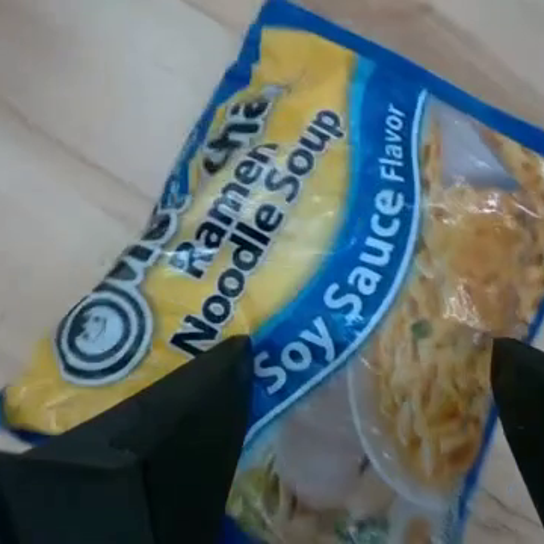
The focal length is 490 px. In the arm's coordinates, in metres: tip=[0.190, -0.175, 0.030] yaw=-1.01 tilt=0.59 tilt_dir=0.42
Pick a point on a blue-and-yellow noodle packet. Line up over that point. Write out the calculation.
Blue-and-yellow noodle packet: pixel (322, 287)
Going straight down, the gripper lands at: (370, 358)
Offset right in the picture ~ -0.012 m
Offset up in the picture ~ 0.016 m
Picture right, in the arm's axes = (cos(yaw), sin(yaw)) = (cos(-1.01), sin(-1.01)) = (0.532, -0.847)
Picture up, in the arm's axes = (-sin(yaw), cos(yaw)) = (0.847, 0.532)
Move = offset right * picture right + offset up * picture up = -0.012 * (0.532, -0.847) + 0.016 * (0.847, 0.532) = (0.007, 0.019) m
Goal = tip + move = (0.190, -0.175) + (0.007, 0.019) = (0.197, -0.156) m
Distance to move = sqrt(0.007**2 + 0.019**2) = 0.02025 m
Lined up to begin with (within 0.02 m)? 0.02025 >= 0.02, so no
